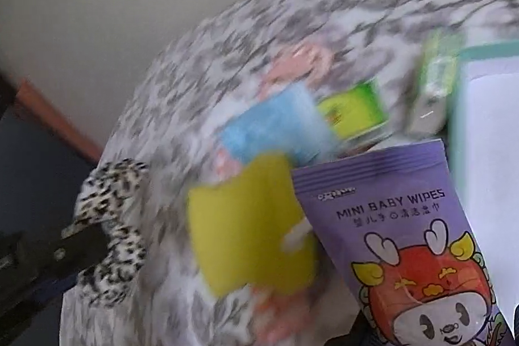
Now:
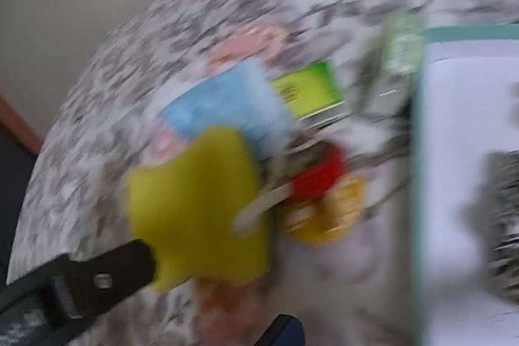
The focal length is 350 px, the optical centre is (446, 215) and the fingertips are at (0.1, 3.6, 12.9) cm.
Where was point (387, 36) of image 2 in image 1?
[424, 59]
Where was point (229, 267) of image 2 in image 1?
[281, 277]
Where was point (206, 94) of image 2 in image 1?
[257, 118]
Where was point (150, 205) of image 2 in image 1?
[209, 221]
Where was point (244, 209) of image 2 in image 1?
[294, 227]
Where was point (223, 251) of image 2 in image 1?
[275, 263]
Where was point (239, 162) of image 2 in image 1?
[288, 185]
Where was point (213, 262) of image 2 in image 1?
[266, 272]
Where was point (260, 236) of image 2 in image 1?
[308, 250]
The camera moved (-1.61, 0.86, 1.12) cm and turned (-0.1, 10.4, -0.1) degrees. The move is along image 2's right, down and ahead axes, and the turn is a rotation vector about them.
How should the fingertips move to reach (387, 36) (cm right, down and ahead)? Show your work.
Match in image 1: (424, 59)
Lens distortion: too large to triangulate
Depth ~ 19.9 cm
Right of the camera ~ -3.7 cm
Down from the camera ~ -11.3 cm
From the fingertips = (right, down, depth) - fingertips = (-3.7, -11.3, 19.9) - (0.1, 3.6, 12.9) = (-3.8, -14.9, 7.0) cm
Would closing now pinch that exact spot? no
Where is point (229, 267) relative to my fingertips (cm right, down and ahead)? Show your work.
Match in image 1: (281, 277)
Lens distortion: too large to triangulate
Depth ~ 13.9 cm
Right of the camera ~ -10.1 cm
Down from the camera ~ 2.4 cm
From the fingertips = (right, down, depth) - fingertips = (-10.1, 2.4, 13.9) - (0.1, 3.6, 12.9) = (-10.2, -1.2, 1.0) cm
Would closing now pinch that exact spot? no
